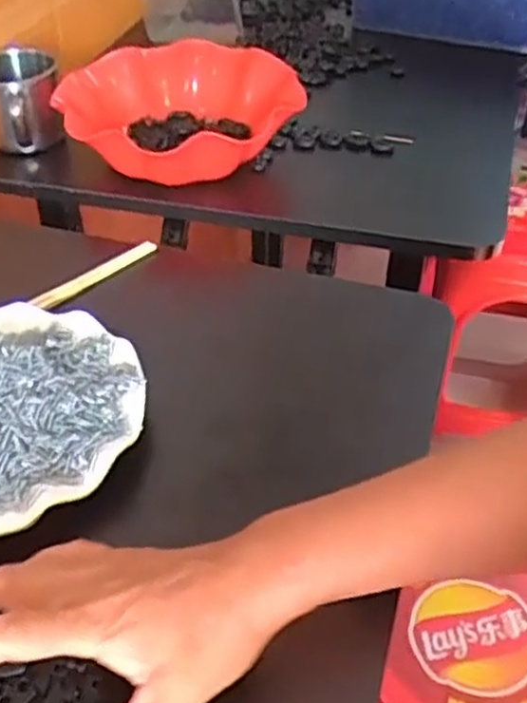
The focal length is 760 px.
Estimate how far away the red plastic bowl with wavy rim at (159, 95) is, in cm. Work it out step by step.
Edges: (64, 128), (306, 96)
Physical size ≈ 23.6 cm
Size in the image = √((306 − 64)² + (128 − 96)²) = 244 px
Distance = focal length × physical size ÷ size in the image = 760 × 23.6 ÷ 244 = 73.5 cm
